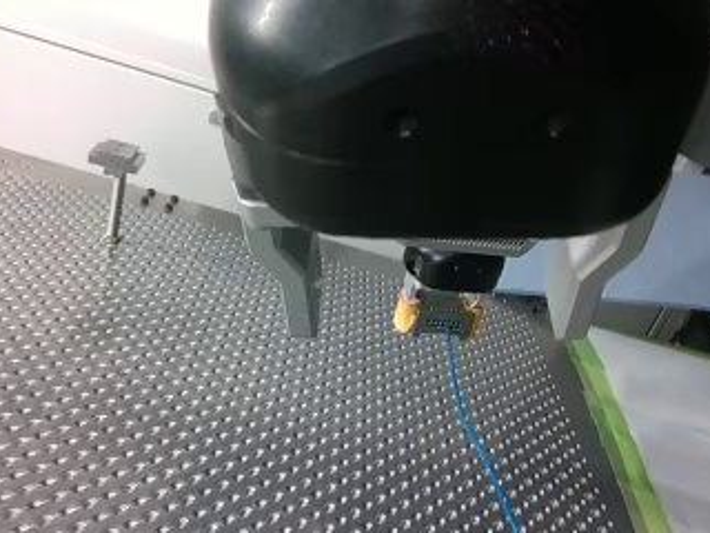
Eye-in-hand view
| Euclidean distance the flat-headed post seen at <118, 189> to the connector seen at <442, 318> | 395 millimeters |
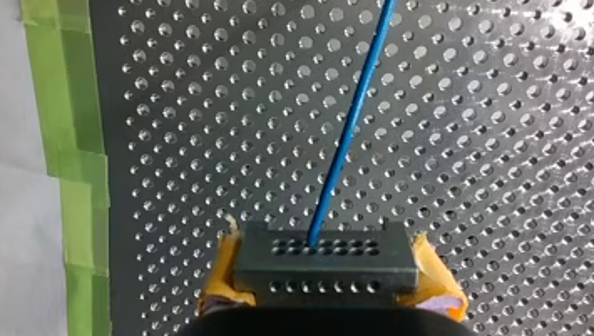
| Euclidean distance the surface at <42, 201> to the surface at <578, 181> | 423 millimeters |
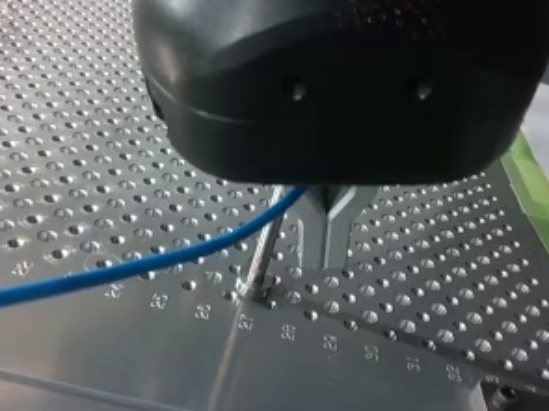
| Euclidean distance the post seen at <259, 255> to the surface at <386, 309> | 77 millimeters |
